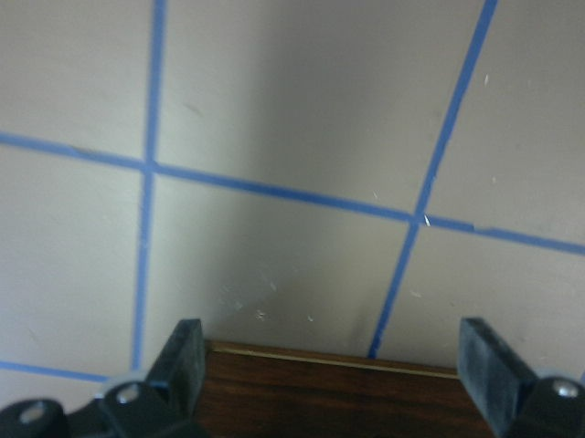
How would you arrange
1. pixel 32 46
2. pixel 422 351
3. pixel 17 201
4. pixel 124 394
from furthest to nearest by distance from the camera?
pixel 422 351, pixel 17 201, pixel 32 46, pixel 124 394

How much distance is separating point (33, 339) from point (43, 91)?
24.8 centimetres

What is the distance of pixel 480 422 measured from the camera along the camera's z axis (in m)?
0.397

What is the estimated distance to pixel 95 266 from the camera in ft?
1.301

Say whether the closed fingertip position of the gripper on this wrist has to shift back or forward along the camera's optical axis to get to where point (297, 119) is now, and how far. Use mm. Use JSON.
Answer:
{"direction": "forward", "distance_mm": 193}

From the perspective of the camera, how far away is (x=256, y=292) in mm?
413

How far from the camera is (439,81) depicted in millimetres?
344

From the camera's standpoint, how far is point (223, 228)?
38.6 cm

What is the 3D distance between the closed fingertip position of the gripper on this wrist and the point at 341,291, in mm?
260

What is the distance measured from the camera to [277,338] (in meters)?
0.434

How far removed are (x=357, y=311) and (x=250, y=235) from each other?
13.3cm

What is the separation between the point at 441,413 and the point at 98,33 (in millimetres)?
438

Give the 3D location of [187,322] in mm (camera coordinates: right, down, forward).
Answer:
(-36, 34, 138)

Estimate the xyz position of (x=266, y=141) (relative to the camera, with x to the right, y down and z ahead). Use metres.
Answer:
(-0.028, -0.064, 0.358)

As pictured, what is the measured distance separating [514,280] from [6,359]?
1.691 feet

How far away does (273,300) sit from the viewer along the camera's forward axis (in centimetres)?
41.7

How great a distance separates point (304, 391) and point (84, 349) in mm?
227

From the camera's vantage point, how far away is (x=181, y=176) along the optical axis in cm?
36.7

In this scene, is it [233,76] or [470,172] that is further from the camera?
[470,172]

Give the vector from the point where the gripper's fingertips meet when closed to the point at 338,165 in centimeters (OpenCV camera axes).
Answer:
(2.2, -8.4, 20.9)

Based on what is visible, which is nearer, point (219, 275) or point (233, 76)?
point (233, 76)

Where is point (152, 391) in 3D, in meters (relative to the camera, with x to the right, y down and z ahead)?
(-0.035, 0.041, 0.101)

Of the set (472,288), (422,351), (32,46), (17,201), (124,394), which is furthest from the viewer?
(422,351)

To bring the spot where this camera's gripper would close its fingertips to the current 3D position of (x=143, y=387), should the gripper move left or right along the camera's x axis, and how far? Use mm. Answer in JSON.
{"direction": "left", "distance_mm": 49}

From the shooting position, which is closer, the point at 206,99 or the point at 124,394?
the point at 124,394

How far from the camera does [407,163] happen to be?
14.54 inches

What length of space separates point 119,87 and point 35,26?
71mm
